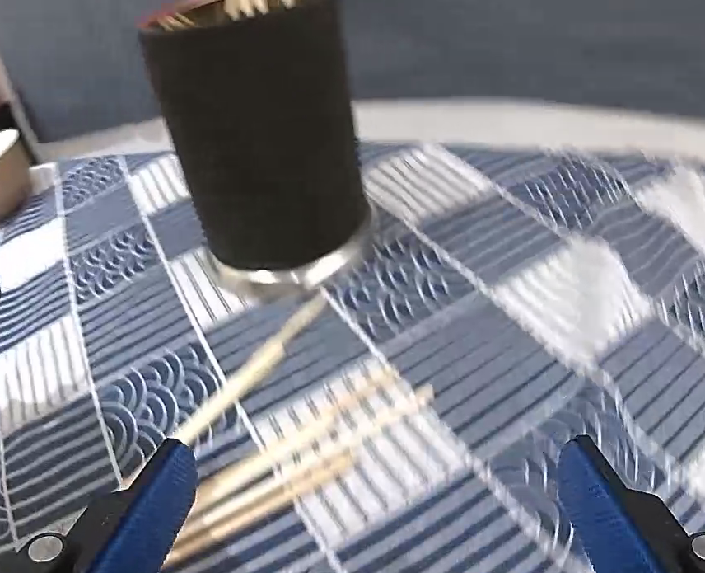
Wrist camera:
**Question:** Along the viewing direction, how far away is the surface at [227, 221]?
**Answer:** It's roughly 0.274 meters from the lens.

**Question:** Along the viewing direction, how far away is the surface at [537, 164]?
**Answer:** It's roughly 0.362 meters from the lens.

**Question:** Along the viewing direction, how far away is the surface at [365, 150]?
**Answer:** It's roughly 0.403 meters from the lens.

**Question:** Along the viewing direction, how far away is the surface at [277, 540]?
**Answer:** It's roughly 0.195 meters from the lens.

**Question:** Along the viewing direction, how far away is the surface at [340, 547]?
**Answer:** It's roughly 0.190 meters from the lens.

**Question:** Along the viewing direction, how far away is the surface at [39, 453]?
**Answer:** It's roughly 0.236 meters from the lens.

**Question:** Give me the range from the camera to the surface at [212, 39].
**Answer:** It's roughly 0.197 meters from the lens.

